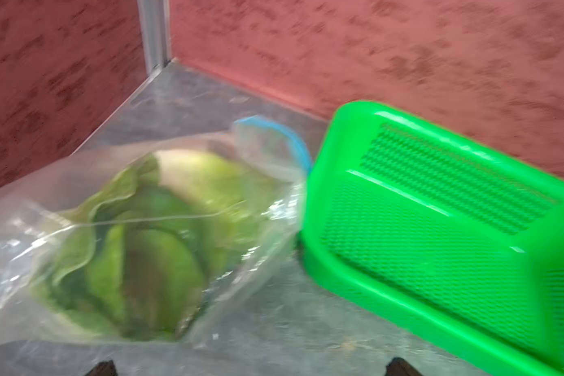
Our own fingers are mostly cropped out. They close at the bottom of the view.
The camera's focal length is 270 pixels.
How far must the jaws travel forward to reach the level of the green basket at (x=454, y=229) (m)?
about 0.289m
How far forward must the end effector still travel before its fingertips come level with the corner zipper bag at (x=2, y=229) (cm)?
about 4.1cm
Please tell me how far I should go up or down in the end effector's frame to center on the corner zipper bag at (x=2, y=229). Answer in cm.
up by 3.0cm
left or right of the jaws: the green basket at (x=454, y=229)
right
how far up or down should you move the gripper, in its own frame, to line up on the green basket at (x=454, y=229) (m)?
down by 0.108m
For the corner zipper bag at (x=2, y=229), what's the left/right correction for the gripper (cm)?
left by 10.7cm
